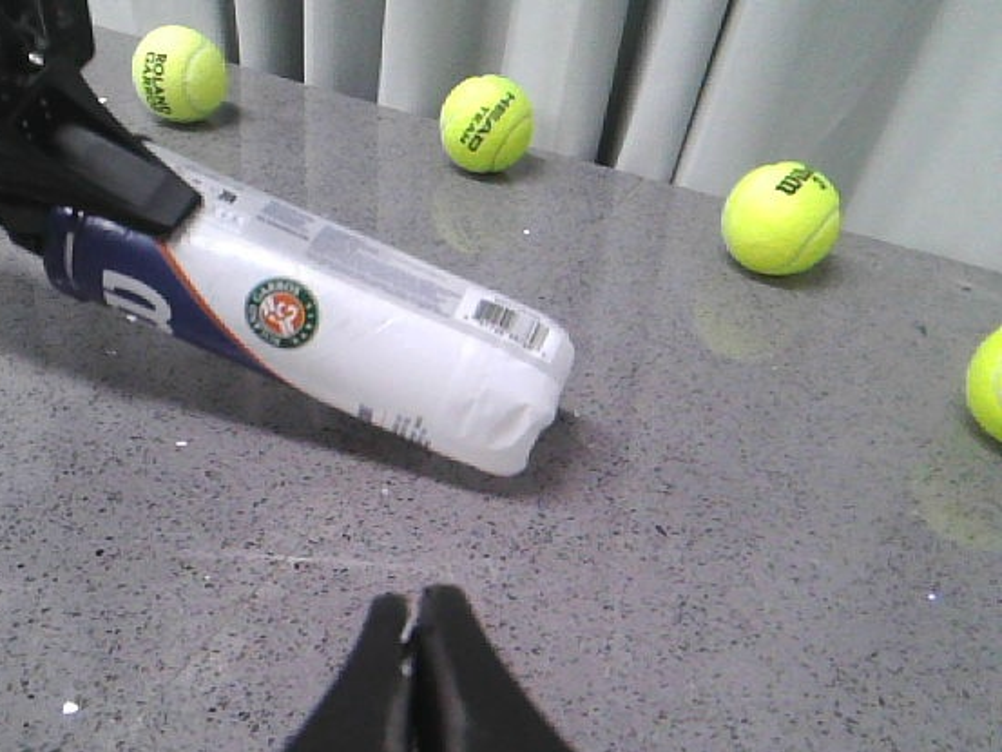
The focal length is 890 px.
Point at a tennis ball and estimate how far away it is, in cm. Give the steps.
Pixel: (781, 209)
Edge pixels: (780, 162), (780, 274)
Size in pixels = 274 - 162 = 112 px
Actual size ≈ 6.6 cm
Depth = focal length · actual size / size in pixels = 890 · 6.6 / 112 = 52.4 cm
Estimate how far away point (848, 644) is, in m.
0.337
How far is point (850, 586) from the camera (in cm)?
36.1
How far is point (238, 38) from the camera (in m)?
0.800
